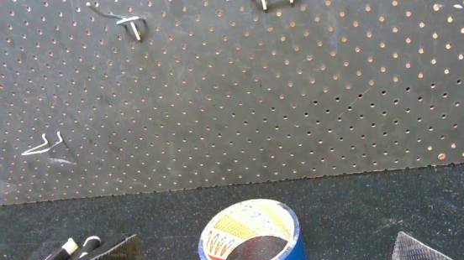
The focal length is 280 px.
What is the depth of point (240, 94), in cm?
33.7
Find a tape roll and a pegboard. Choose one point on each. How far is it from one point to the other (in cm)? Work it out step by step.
Tape roll: at (250, 247), depth ≈ 28.9 cm
Pegboard: at (318, 88), depth ≈ 31.9 cm
Gap in the image plane ≈ 19.0 cm
Depth gap = 31.9 - 28.9 = 3.0 cm
Total distance = sqrt(gap in the image plane^2 + depth gap^2) = sqrt(19.0^2 + 3.0^2) = 19.2 cm
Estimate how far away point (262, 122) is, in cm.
34.9
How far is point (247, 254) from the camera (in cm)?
28.2
